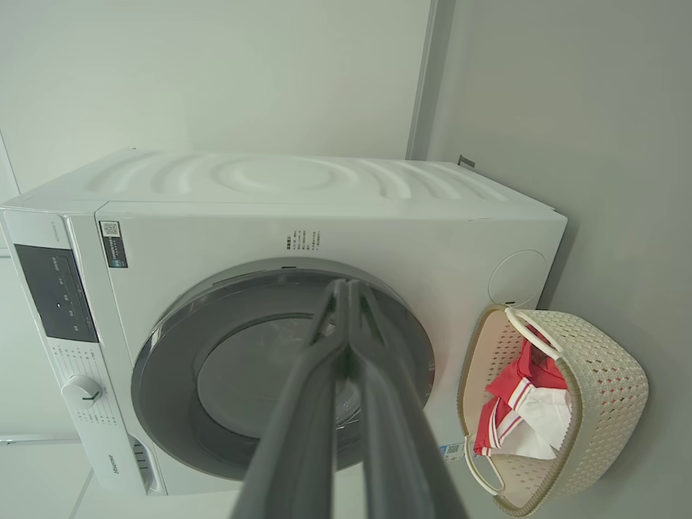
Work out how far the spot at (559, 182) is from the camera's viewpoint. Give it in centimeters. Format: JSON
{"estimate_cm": 53.6}

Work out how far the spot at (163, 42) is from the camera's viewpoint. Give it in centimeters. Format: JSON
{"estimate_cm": 71.1}

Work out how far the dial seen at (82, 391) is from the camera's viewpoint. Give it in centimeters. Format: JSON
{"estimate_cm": 42.5}

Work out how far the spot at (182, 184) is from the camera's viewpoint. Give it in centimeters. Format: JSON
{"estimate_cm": 44.0}

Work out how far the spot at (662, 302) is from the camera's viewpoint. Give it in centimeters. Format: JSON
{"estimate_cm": 39.4}

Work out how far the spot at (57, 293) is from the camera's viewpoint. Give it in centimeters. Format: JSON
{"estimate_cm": 37.3}

